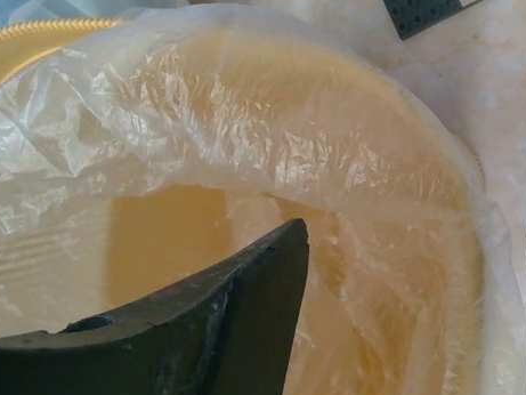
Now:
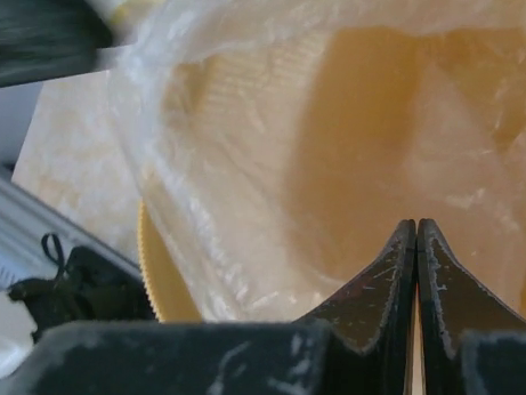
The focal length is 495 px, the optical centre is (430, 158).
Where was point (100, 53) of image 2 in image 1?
moved
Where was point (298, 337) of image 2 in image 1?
on the gripper
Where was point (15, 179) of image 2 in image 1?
out of view
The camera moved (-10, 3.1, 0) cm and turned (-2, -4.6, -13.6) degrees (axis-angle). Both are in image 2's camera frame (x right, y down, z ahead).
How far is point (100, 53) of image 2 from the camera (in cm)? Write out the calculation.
In image 1: it moved, so can't triangulate
Estimated depth ≈ 9.4 cm
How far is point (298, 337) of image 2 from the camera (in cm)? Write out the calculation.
In image 1: it moves with the camera, so can't triangulate
Estimated depth ≈ 3.3 cm
